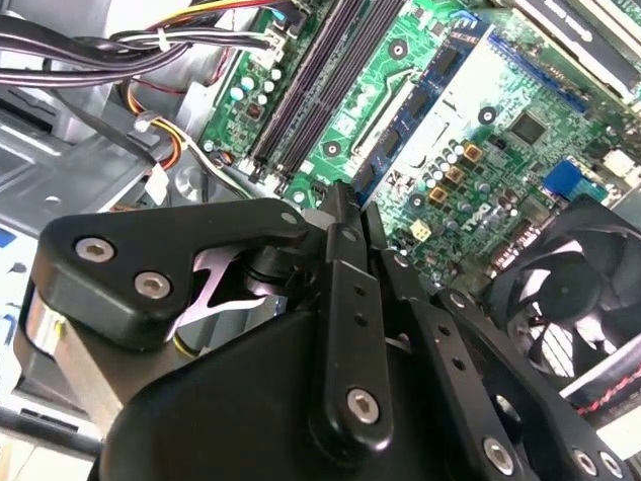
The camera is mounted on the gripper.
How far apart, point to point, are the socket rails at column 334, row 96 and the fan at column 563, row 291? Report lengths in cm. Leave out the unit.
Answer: 17.8
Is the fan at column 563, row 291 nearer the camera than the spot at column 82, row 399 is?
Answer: no
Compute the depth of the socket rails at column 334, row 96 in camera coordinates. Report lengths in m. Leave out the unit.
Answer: 0.256
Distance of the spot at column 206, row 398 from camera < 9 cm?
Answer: yes
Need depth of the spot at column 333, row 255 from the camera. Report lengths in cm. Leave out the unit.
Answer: 10.7
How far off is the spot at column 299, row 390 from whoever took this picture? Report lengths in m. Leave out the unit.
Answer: 0.070
